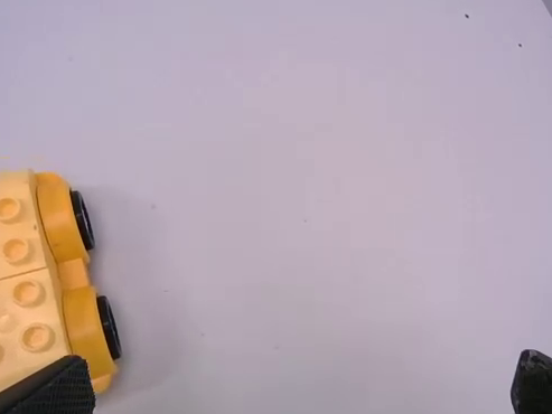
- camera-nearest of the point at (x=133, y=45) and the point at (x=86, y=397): point at (x=86, y=397)
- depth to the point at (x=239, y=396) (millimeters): 196
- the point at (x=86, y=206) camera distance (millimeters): 211
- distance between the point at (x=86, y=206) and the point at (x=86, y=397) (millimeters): 132
